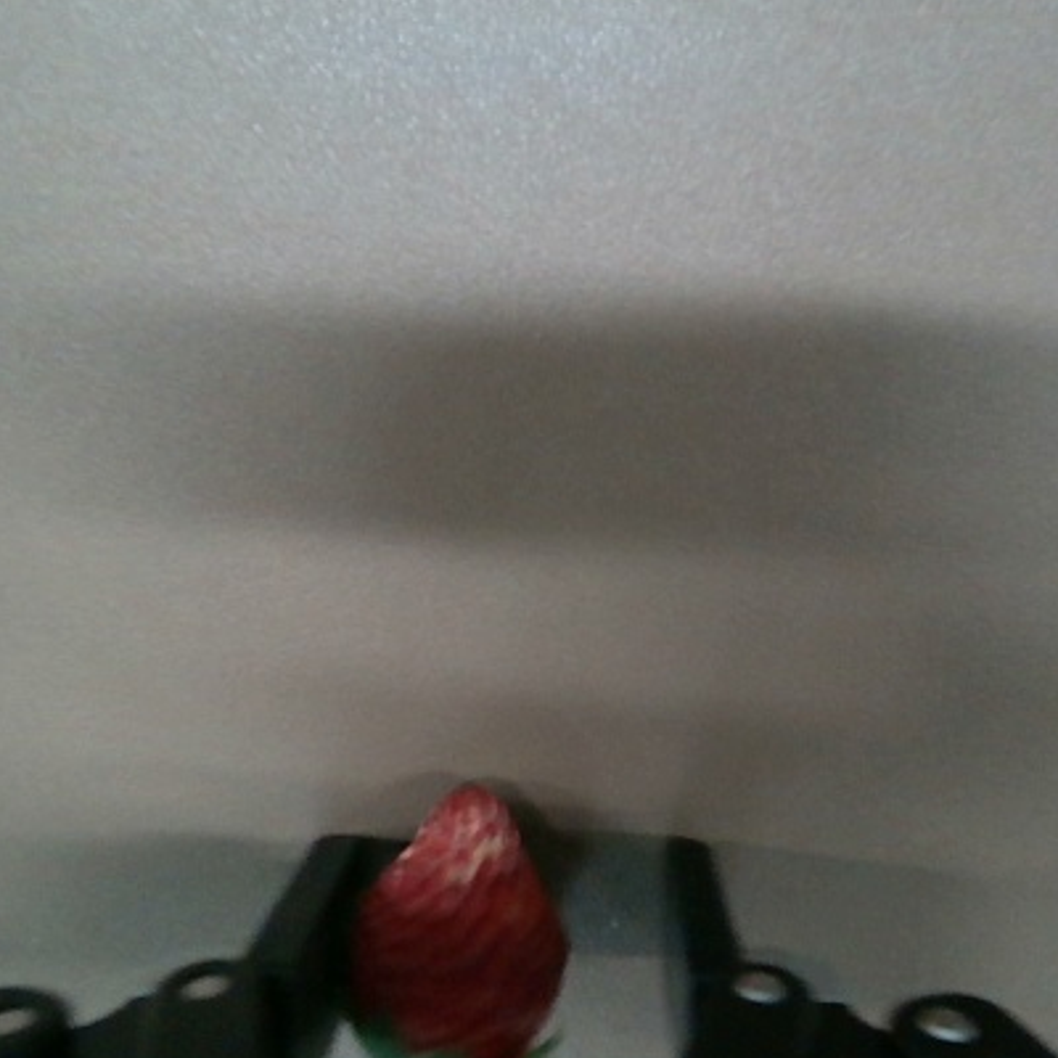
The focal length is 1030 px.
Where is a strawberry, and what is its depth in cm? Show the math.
Pixel: (458, 924)
Endpoints: (401, 1043), (525, 852)
Size in pixels = sqrt((525 - 401)^2 + (1043 - 852)^2) = 228 px
Physical size ≈ 2.6 cm
Distance = focal length * physical size / size in pixels = 1030 * 2.6 / 228 = 11.7 cm
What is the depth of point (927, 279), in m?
0.124
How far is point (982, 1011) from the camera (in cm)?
10.8
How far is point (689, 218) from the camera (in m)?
0.123
